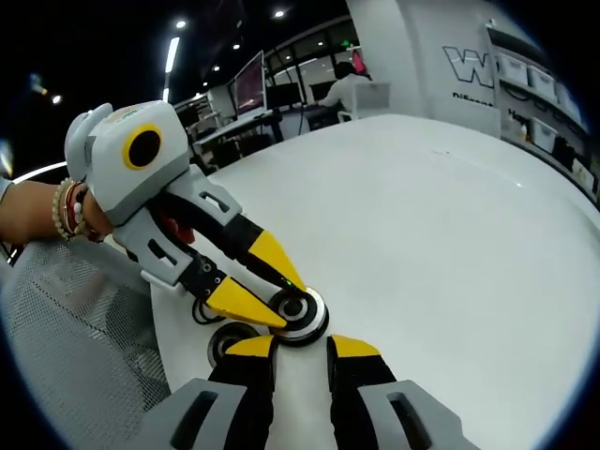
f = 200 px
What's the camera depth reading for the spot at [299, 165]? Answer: about 15.4 inches
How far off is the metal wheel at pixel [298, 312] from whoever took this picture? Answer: about 4.8 inches
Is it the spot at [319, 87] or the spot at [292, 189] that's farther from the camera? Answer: the spot at [319, 87]
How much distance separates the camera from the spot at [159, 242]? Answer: about 4.0 inches
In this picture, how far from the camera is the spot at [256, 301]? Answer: about 4.3 inches
